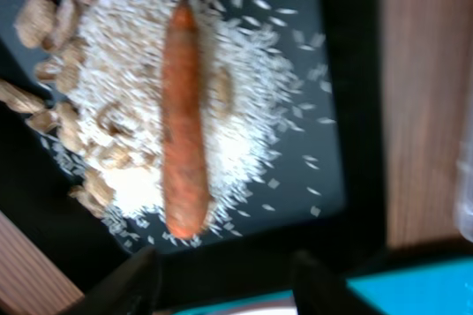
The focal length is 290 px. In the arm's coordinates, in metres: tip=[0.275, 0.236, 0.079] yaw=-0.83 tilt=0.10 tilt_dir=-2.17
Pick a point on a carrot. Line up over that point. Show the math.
Carrot: pixel (185, 179)
Where the gripper would land: (222, 144)
Offset right in the picture: about -0.019 m
Offset up in the picture: about -0.007 m
Picture right, in the arm's axes = (cos(yaw), sin(yaw)) = (cos(-0.83), sin(-0.83)) = (0.675, -0.738)
Picture up, in the arm's axes = (-sin(yaw), cos(yaw)) = (0.738, 0.675)
Move = offset right * picture right + offset up * picture up = -0.019 * (0.675, -0.738) + (-0.007) * (0.738, 0.675) = (-0.018, 0.009) m
Target = tip + move = (0.275, 0.236) + (-0.018, 0.009) = (0.257, 0.245) m
Length of the move = sqrt((-0.018)^2 + 0.009^2) = 0.02012 m
Lined up to begin with (within 0.02 m)? 0.02012 >= 0.02, so no
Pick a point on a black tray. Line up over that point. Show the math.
Black tray: pixel (236, 267)
Where the gripper would land: (222, 144)
Offset right in the picture: about 0.010 m
Offset up in the picture: about -0.087 m
Picture right, in the arm's axes = (cos(yaw), sin(yaw)) = (cos(-0.83), sin(-0.83)) = (0.675, -0.738)
Picture up, in the arm's axes = (-sin(yaw), cos(yaw)) = (0.738, 0.675)
Move = offset right * picture right + offset up * picture up = 0.010 * (0.675, -0.738) + (-0.087) * (0.738, 0.675) = (-0.057, -0.066) m
Target = tip + move = (0.275, 0.236) + (-0.057, -0.066) = (0.218, 0.170) m
Length of the move = sqrt((-0.057)^2 + (-0.066)^2) = 0.087 m
Lined up to begin with (within 0.02 m)? 0.087 >= 0.02, so no
